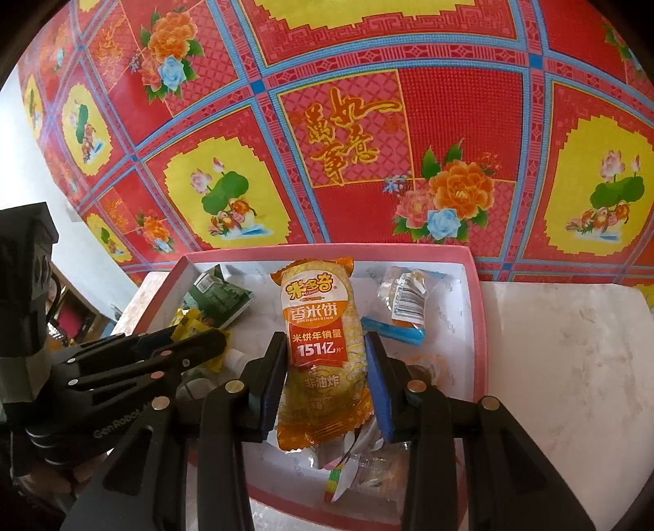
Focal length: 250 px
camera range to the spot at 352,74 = 9.6 centimetres
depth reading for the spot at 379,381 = 8.1 centimetres
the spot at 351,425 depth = 9.5 centimetres
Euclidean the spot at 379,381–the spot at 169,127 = 20.7 centimetres
